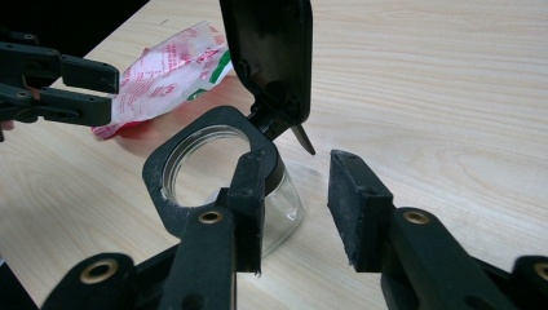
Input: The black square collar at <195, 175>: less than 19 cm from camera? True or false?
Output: false
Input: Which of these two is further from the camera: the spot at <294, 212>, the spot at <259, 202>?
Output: The spot at <294, 212>, it's more distant.
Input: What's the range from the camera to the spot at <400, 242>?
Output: Estimated at 6.6 cm.
